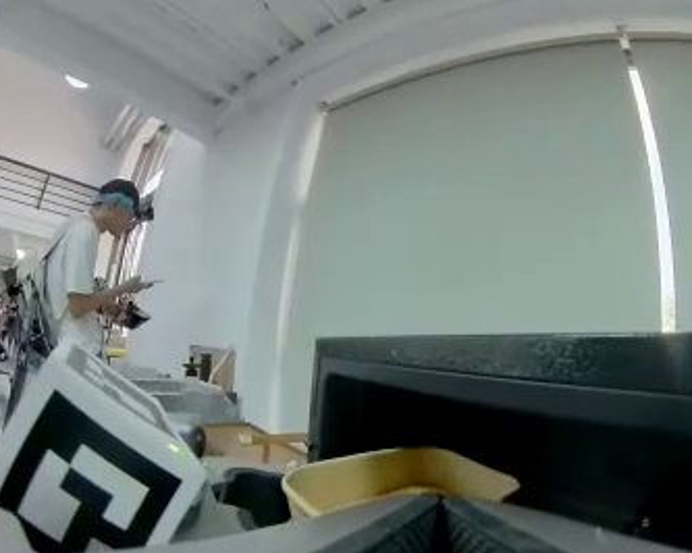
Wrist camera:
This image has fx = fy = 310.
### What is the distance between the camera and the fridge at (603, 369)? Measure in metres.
0.080

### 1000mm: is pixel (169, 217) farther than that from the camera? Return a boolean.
true

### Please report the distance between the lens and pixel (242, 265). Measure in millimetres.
1791

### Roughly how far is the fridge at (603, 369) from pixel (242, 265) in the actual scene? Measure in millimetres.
1835

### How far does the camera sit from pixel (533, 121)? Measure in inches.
44.3

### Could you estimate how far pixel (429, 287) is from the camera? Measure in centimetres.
123.1

